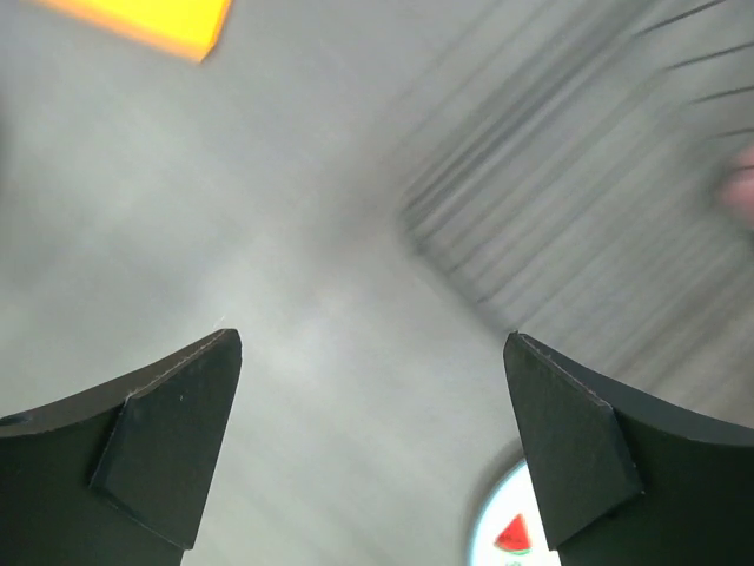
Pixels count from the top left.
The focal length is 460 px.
Should the hand be moved left or right to match up with the orange board @ x=184, y=28?
left
How far does the hand have to reach forward to get level with the orange board @ x=184, y=28? Give it in cm. Number only.
25.3
